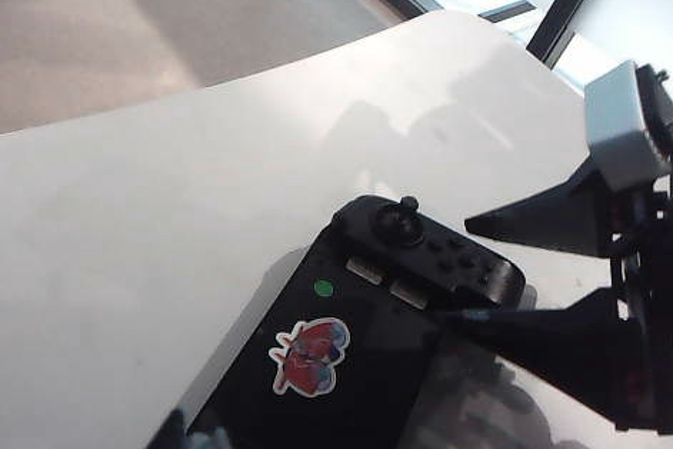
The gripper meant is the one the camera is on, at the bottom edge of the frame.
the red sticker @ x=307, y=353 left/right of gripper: right
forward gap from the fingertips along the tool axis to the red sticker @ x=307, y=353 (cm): 16.2
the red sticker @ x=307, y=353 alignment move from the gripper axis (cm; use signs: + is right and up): 3.4, -14.2
